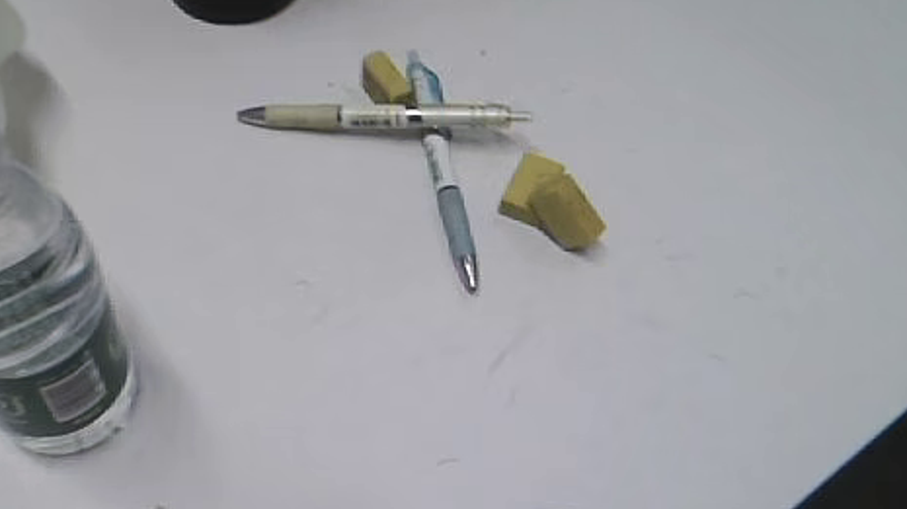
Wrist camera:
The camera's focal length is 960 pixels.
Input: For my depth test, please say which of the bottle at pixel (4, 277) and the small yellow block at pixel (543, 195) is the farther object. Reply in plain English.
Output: The small yellow block, I'd say.
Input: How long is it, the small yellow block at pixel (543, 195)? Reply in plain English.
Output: around 4.9 cm
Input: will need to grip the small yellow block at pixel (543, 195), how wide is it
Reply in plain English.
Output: 2.9 cm
